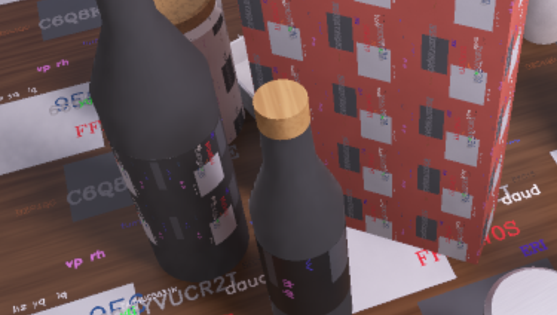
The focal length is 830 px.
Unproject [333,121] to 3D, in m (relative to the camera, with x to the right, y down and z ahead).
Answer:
(0.039, -0.026, 0.578)

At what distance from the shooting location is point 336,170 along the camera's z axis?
621 millimetres

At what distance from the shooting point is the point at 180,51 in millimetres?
514

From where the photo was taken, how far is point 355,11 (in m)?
0.490

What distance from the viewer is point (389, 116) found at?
0.549 m

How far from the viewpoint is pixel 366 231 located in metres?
0.667

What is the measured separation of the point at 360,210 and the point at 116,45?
243 mm

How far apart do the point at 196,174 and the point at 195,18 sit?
0.133 metres

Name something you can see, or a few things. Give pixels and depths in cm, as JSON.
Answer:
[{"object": "bottle", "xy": [159, 112], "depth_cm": 51.5}]

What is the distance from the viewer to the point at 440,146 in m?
0.549

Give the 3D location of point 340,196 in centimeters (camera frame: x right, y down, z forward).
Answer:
(3.9, 2.5, 51.9)

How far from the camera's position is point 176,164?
55.0 centimetres

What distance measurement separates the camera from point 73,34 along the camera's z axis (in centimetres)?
86.4
